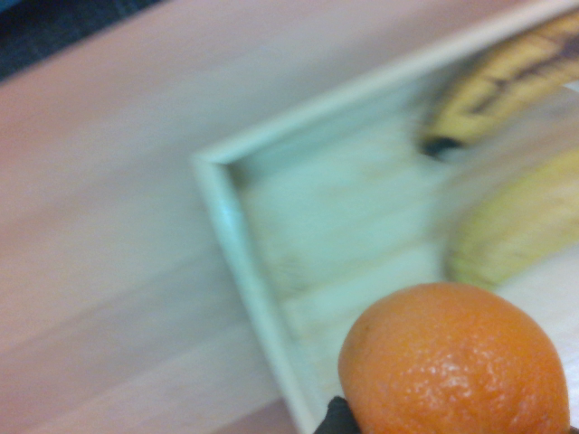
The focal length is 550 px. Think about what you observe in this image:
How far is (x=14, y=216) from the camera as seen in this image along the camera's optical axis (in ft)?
1.005

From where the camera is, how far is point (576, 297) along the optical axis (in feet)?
0.875

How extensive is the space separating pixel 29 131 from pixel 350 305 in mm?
201

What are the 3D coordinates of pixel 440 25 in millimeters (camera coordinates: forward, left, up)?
(299, -82, 104)

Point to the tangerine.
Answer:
(457, 361)

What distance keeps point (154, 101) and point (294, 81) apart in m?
0.078

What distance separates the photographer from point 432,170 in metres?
0.277

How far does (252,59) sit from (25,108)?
0.424 ft

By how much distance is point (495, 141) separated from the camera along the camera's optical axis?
10.85 inches

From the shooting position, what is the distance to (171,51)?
0.997 ft

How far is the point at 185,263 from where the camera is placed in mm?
301

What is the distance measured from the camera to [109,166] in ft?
1.003

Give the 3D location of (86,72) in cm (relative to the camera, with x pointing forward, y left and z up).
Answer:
(30.5, 11.2, 8.1)

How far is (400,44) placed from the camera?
0.300 m
